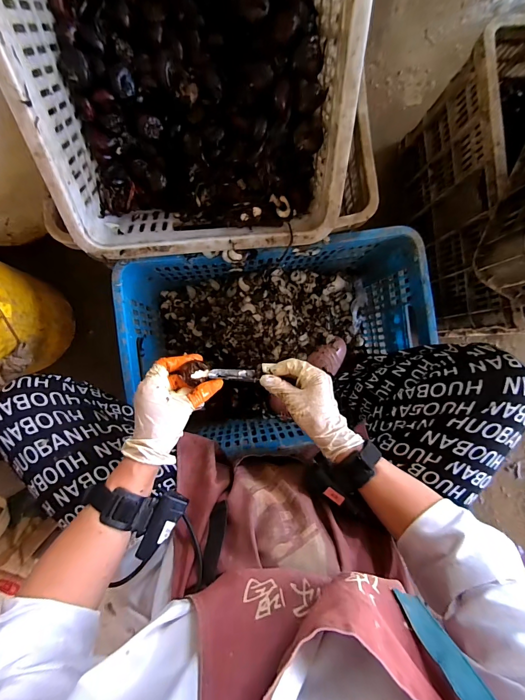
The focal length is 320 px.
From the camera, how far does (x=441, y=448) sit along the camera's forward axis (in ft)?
1.307

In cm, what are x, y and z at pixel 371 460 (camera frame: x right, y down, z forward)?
(12.5, 12.7, 36.7)

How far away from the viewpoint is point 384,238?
53.1 centimetres

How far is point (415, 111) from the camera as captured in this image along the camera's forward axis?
2.636 ft

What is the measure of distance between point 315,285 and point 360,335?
173mm

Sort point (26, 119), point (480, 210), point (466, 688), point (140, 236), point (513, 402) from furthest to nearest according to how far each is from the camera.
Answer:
point (480, 210) > point (140, 236) > point (513, 402) > point (26, 119) > point (466, 688)

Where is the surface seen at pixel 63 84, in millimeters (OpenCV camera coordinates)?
(-246, -329, 397)

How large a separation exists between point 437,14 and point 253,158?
2.856ft

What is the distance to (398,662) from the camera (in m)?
0.195

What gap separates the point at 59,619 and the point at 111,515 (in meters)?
0.087

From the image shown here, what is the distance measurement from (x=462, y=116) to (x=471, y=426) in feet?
1.960

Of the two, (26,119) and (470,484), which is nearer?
(26,119)

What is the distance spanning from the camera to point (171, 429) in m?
0.368

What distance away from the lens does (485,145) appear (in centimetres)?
55.5

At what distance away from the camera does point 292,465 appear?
0.449 metres

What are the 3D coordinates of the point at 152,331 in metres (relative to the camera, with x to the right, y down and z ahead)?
(-0.215, -0.036, 0.628)

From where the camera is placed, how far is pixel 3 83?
0.305m

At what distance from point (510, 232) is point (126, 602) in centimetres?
72.1

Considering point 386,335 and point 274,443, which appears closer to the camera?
point 274,443

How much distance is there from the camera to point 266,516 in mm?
381

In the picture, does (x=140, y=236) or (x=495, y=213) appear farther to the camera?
(x=495, y=213)

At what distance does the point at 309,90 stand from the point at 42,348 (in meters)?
0.631

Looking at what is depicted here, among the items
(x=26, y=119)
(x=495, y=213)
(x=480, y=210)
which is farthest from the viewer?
(x=480, y=210)
